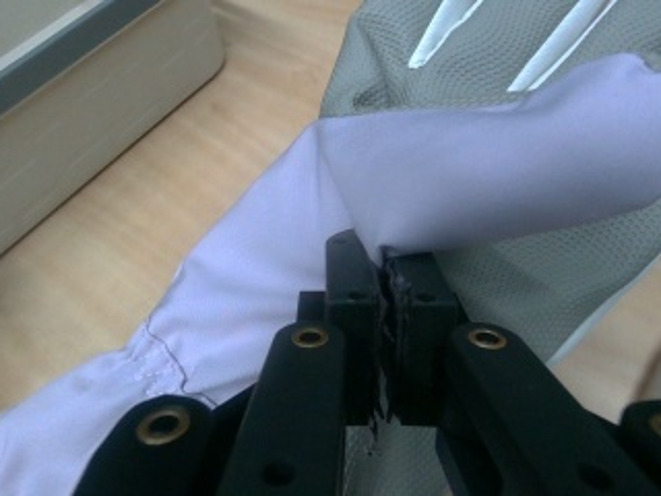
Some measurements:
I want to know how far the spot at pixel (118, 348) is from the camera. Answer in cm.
about 23.2 cm
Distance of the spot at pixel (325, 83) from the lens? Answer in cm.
about 31.4 cm
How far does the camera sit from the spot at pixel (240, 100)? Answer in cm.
about 31.4 cm
